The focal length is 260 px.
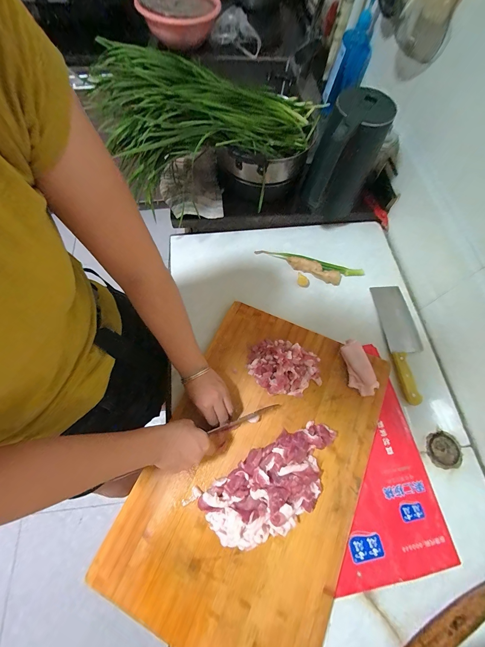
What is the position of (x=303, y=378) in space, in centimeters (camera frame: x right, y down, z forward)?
(12.3, 11.1, 52.5)

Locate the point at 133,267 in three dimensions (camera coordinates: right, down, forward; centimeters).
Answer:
(-13.8, -7.1, 32.9)

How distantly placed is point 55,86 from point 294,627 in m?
0.70

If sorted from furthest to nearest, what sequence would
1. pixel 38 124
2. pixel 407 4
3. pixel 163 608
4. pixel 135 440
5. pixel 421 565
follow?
pixel 407 4 > pixel 421 565 > pixel 163 608 > pixel 135 440 > pixel 38 124

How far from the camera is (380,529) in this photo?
0.46 meters

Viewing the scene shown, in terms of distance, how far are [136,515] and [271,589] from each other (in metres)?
0.25

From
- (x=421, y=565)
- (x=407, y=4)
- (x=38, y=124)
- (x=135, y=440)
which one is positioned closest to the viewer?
(x=38, y=124)

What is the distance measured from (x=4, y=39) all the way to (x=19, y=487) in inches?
14.78

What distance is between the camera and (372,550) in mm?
449

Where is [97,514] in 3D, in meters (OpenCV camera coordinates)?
(-0.581, 0.766, 1.038)

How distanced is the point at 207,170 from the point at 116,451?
667 millimetres

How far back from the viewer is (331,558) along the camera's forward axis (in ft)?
1.39

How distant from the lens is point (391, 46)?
25.51 inches

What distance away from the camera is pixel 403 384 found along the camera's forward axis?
1.785 ft

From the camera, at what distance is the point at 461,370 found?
55.7 centimetres

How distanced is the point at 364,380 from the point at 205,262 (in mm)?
490

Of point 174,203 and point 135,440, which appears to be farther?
point 174,203

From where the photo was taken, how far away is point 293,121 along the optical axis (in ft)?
2.00

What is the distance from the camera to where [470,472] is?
1.654ft

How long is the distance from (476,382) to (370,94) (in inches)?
24.78

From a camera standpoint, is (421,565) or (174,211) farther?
(174,211)

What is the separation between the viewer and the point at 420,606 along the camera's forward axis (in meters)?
0.42
